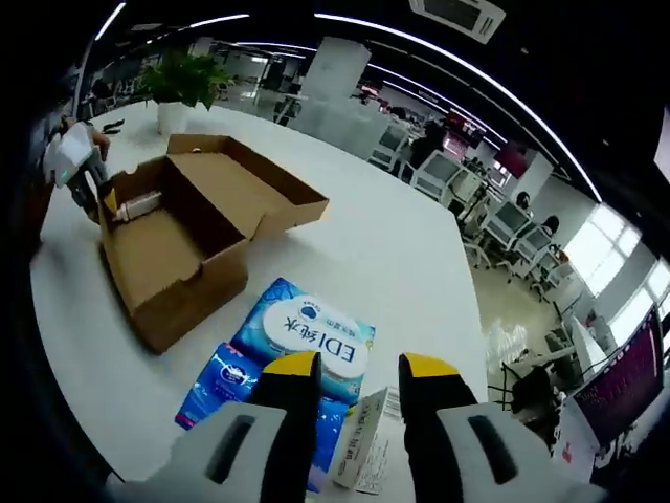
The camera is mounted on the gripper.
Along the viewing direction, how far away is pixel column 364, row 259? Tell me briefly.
Pixel column 364, row 259 lies at roughly 17.2 inches from the camera.
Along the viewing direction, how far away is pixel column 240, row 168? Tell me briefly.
Pixel column 240, row 168 lies at roughly 14.6 inches from the camera.
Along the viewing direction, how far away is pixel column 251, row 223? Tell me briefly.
Pixel column 251, row 223 lies at roughly 10.0 inches from the camera.
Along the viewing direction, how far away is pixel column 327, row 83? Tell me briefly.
Pixel column 327, row 83 lies at roughly 149.1 inches from the camera.
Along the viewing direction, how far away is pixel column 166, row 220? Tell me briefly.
Pixel column 166, row 220 lies at roughly 11.2 inches from the camera.
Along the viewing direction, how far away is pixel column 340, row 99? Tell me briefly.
Pixel column 340, row 99 lies at roughly 35.2 inches from the camera.
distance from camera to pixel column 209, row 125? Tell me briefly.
From where the picture was taken, pixel column 209, row 125 is about 26.0 inches away.
